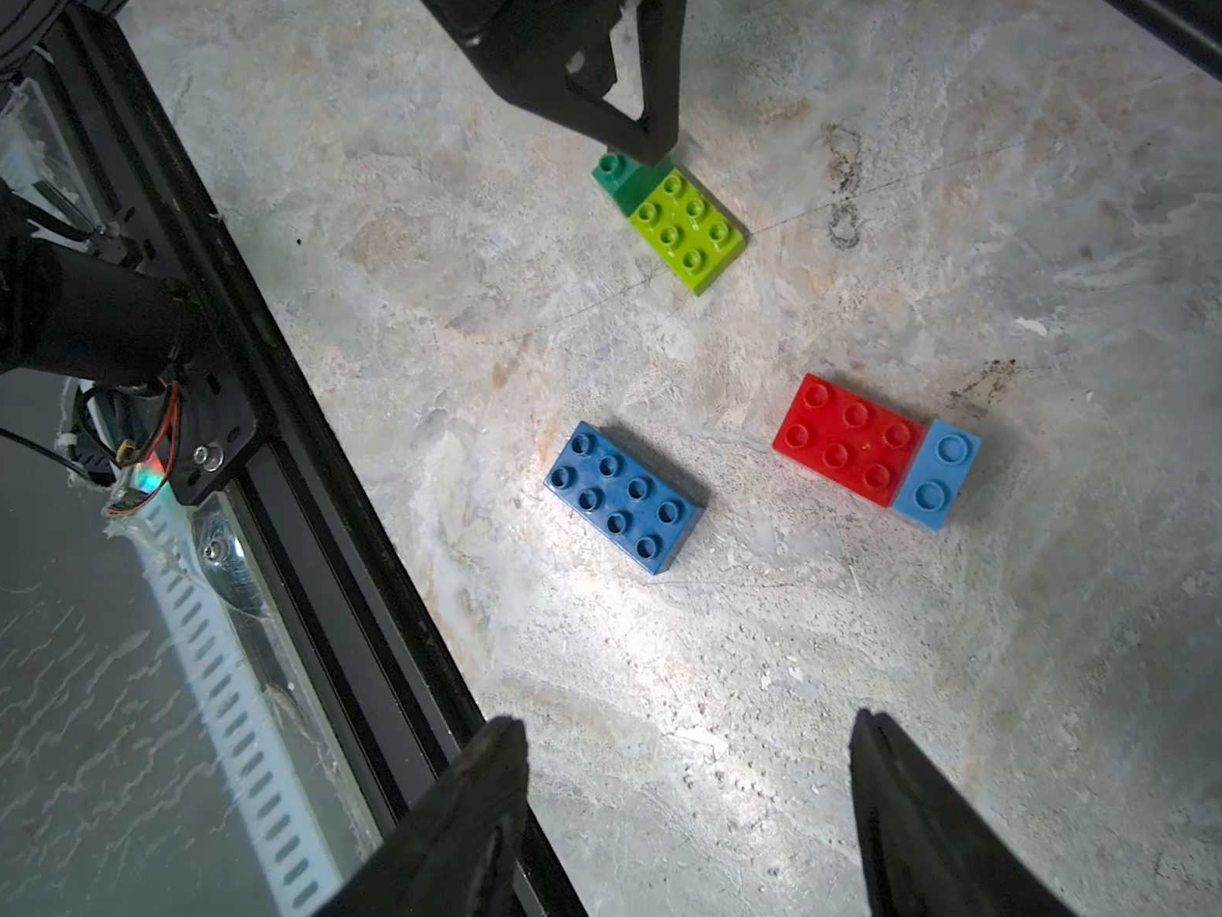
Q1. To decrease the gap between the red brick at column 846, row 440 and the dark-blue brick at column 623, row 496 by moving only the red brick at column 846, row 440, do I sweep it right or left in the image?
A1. Left

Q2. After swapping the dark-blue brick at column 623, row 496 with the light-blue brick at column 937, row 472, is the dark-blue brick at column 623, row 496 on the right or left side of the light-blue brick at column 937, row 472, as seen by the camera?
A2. Right

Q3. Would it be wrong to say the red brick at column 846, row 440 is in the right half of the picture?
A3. No

